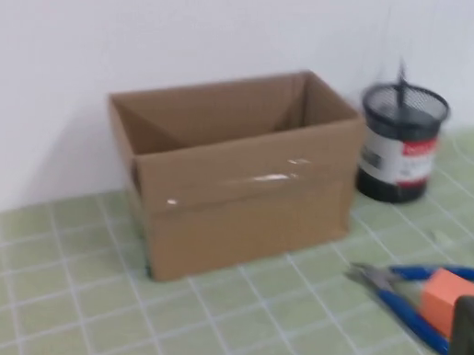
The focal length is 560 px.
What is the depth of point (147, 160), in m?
0.412
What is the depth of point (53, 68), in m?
0.505
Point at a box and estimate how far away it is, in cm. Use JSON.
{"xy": [241, 166], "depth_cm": 44.7}
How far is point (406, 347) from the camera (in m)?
0.458
